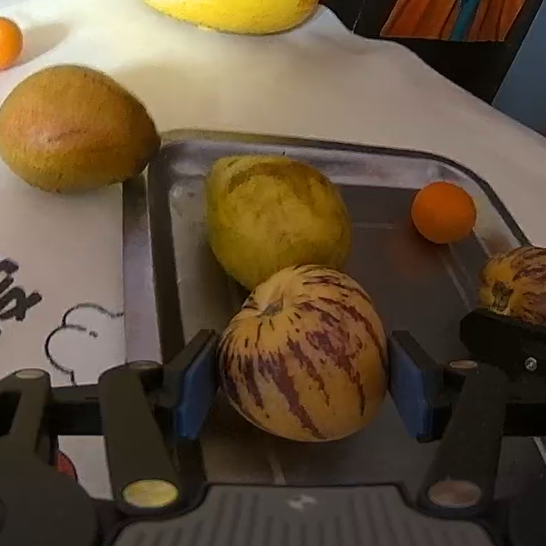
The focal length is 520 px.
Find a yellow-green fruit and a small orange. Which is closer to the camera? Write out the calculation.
Yellow-green fruit: at (276, 218), depth ~ 17.4 cm
Small orange: at (444, 211), depth ~ 24.9 cm
Depths: 17.4 < 24.9
Closer to the camera: yellow-green fruit
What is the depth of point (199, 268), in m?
0.202
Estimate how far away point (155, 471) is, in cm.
6.4
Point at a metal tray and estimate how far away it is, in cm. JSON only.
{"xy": [157, 215], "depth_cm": 20.8}
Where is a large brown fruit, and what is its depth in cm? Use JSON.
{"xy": [73, 138], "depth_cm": 18.1}
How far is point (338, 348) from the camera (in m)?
0.124
